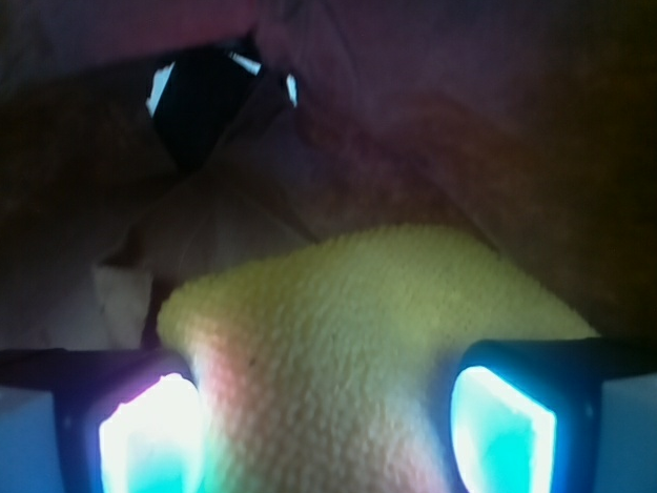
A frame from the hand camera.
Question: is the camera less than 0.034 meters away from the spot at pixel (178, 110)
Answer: no

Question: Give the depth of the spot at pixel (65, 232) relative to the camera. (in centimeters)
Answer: roughly 7.6 centimeters

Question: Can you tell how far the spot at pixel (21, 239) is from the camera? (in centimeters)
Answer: roughly 7.1 centimeters

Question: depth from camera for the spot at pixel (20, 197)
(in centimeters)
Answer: roughly 7.0 centimeters

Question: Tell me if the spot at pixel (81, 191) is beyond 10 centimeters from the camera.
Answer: no

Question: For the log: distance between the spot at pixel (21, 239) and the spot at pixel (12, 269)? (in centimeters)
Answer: roughly 0.7 centimeters

